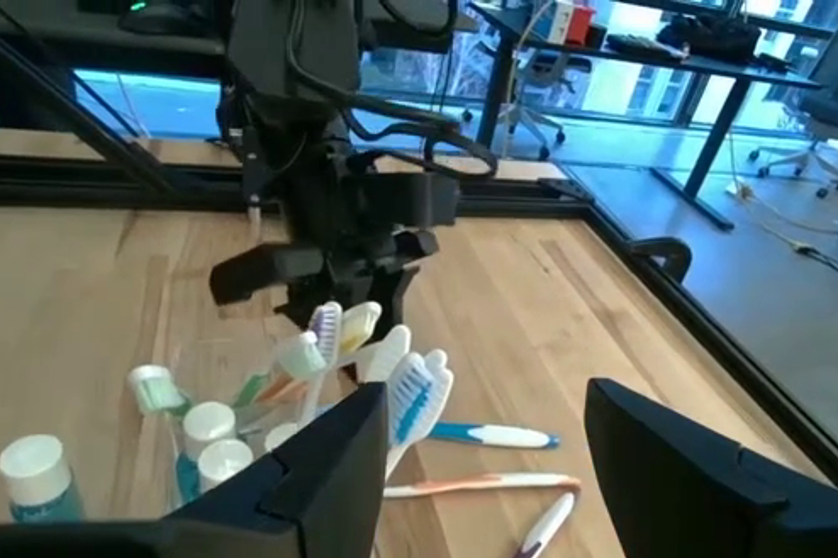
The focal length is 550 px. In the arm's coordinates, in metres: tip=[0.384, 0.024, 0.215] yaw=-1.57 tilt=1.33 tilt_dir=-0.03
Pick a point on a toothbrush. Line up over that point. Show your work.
Toothbrush: at (547, 526)
Going straight down, the gripper lands: below the image
Offset right in the image ≈ 0.083 m
Offset up in the image ≈ 0.126 m
Image right, in the arm's axes = (cos(yaw), sin(yaw)) = (cos(-1.57), sin(-1.57)) = (0.001, -1.000)
Image up, in the arm's axes = (-sin(yaw), cos(yaw)) = (1.000, 0.001)
Move = offset right × image right + offset up × image up = 0.083 × (0.001, -1.000) + 0.126 × (1.000, 0.001) = (0.126, -0.083) m
New position = tip + move = (0.384, 0.024) + (0.126, -0.083) = (0.510, -0.059) m
Distance to move = √(0.126² + (-0.083)²) = 0.151 m
Lined up to begin with (within 0.02 m)? 0.151 ≥ 0.02, so no
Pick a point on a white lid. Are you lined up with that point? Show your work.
White lid: at (34, 468)
Going straight down, the gripper lands: below the image
Offset right in the image ≈ -0.163 m
Offset up in the image ≈ 0.066 m
Image right, in the arm's axes = (cos(yaw), sin(yaw)) = (cos(-1.57), sin(-1.57)) = (0.001, -1.000)
Image up, in the arm's axes = (-sin(yaw), cos(yaw)) = (1.000, 0.001)
Move = offset right × image right + offset up × image up = -0.163 × (0.001, -1.000) + 0.066 × (1.000, 0.001) = (0.066, 0.163) m
New position = tip + move = (0.384, 0.024) + (0.066, 0.163) = (0.450, 0.187) m
Distance to move = √(0.066² + 0.163²) = 0.176 m
Lined up (within 0.02 m)? 0.176 ≥ 0.02, so no
